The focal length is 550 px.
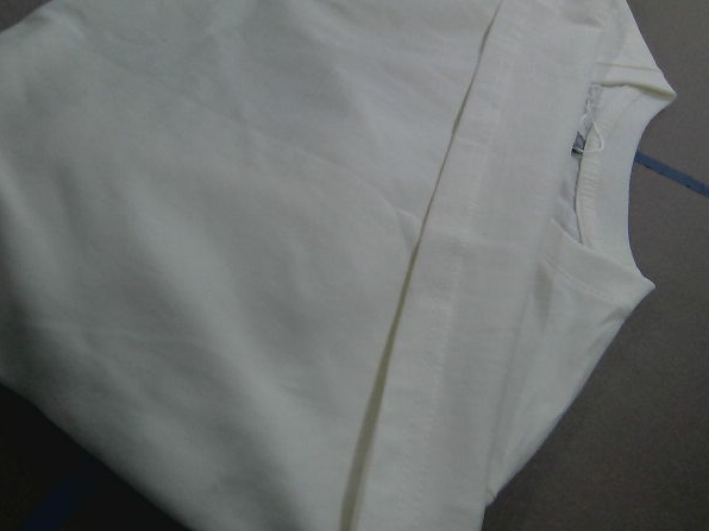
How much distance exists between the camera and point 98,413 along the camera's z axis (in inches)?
6.70

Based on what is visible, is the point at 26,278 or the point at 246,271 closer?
the point at 26,278

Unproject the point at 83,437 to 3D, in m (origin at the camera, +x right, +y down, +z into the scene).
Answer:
(-0.083, 0.053, 0.168)

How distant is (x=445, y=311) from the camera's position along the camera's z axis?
22.7 centimetres

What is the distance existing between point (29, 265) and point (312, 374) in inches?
4.07

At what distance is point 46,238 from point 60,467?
7.8cm

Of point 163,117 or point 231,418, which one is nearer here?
point 231,418

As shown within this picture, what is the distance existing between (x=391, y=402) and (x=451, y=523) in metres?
0.04

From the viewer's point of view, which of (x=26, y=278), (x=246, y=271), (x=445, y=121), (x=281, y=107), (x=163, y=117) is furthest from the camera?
(x=445, y=121)

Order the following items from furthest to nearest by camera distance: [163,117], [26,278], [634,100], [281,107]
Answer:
[634,100]
[281,107]
[163,117]
[26,278]

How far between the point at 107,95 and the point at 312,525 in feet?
0.64

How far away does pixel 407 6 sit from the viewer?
34.4 cm

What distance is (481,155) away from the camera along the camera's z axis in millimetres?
283

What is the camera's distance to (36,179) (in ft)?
0.68

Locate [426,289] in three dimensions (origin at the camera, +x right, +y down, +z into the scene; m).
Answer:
(0.030, 0.010, 0.230)

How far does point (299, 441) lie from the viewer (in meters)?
0.19

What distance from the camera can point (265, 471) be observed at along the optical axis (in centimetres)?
18.0

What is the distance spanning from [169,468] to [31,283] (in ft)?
0.25

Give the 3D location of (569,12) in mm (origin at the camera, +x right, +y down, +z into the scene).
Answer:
(151, -178, 388)

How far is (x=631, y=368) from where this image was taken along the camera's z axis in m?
0.23

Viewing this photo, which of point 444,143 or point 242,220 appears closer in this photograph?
point 242,220

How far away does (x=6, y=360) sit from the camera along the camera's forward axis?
0.17 metres

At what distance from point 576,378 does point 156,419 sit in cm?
16.1
